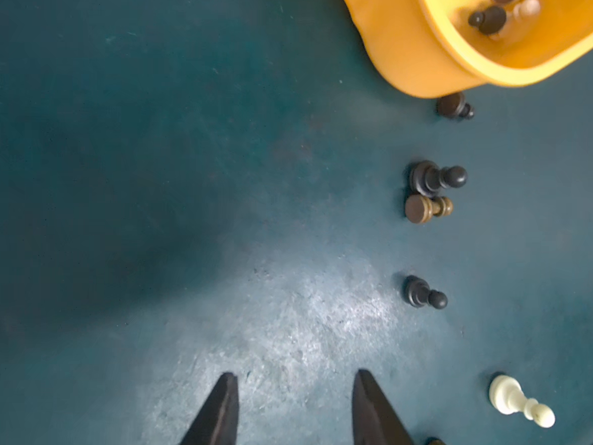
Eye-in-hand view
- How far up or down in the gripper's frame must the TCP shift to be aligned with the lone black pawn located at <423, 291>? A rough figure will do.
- 4 cm down
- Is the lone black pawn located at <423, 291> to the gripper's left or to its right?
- right
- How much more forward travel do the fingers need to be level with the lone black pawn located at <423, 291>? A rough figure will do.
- 9 cm
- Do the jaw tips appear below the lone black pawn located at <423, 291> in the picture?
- yes
